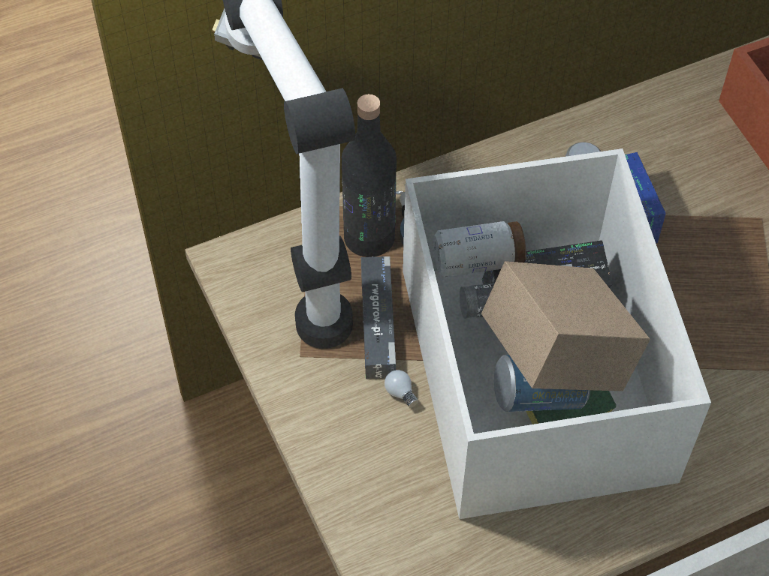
[request] camera to the box located at (564, 327) distance pls
Report lengths in m. Answer in a sentence.
[reply] I'd say 1.77 m.
[request] Tell me how far into the scene the bottle located at (369, 184) sits, measured from the camera. Report lengths in m. Answer in a sentence.
[reply] The camera is 1.99 m from the bottle located at (369, 184).
[request] is the bulb located at (400, 387) nearer to camera compared to the spot at pixel (25, 239)
[reply] Yep.
[request] I'm trying to figure out if the jar located at (478, 247) or the spot at pixel (466, 68) is closer to the camera. Which? Answer in a sentence.
[reply] The jar located at (478, 247) is closer to the camera.
[request] Which is further into the scene, the spot at pixel (586, 220) or the spot at pixel (751, 22)? Answer in a sentence.
[reply] The spot at pixel (751, 22) is further away.
